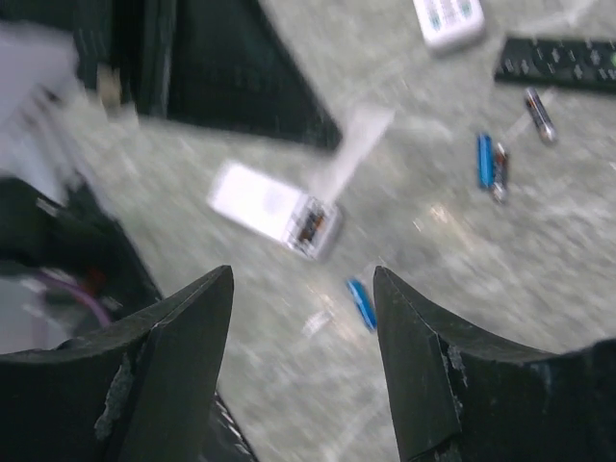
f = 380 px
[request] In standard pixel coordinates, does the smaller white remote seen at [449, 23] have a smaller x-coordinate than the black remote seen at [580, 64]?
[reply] yes
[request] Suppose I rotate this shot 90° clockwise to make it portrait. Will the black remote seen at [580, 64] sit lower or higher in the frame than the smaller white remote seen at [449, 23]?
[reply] lower
